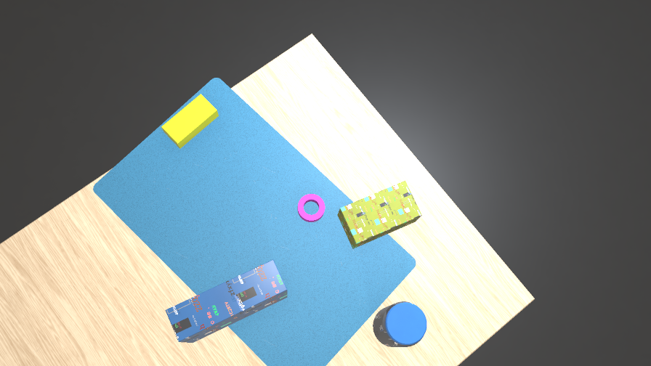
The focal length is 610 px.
So how far away from us is the jar at (399, 324) in this picture? approx. 1.06 m
Looking at this photo, what's the depth of the surface at (540, 213)? approx. 2.01 m
Which is nearer to the camera, would you say: the surface at (99, 205) or the box at (227, 303)? the box at (227, 303)
Tell me the distance between the camera and the surface at (206, 100). approx. 1.27 m
